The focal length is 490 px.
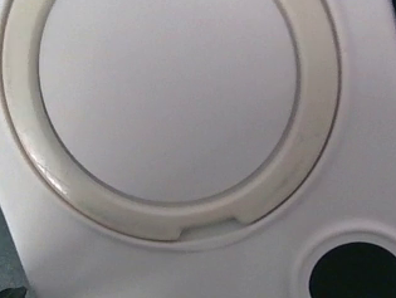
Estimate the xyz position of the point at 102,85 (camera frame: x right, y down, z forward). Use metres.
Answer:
(-0.015, -0.010, 0.077)

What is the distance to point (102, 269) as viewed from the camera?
83 mm

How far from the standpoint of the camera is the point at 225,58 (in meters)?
0.074

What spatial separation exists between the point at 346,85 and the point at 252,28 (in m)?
0.017

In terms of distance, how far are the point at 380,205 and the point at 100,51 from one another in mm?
49

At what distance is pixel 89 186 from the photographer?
8.0 cm

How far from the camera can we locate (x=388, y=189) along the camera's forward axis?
0.074 metres

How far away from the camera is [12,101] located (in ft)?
0.258

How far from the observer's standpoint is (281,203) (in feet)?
0.251

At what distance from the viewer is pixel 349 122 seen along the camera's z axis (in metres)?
0.073

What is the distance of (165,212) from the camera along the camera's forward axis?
0.079m

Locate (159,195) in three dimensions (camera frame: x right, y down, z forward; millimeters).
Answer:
(-6, 7, 79)

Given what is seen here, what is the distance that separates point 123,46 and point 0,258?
0.060 m

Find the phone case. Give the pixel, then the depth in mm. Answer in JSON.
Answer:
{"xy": [174, 89], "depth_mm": 76}
